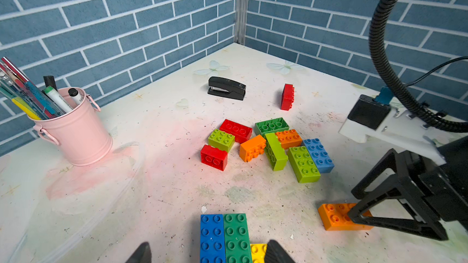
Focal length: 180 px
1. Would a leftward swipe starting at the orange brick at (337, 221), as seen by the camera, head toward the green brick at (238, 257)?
yes
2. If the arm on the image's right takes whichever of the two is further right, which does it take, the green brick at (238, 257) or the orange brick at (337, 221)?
the orange brick
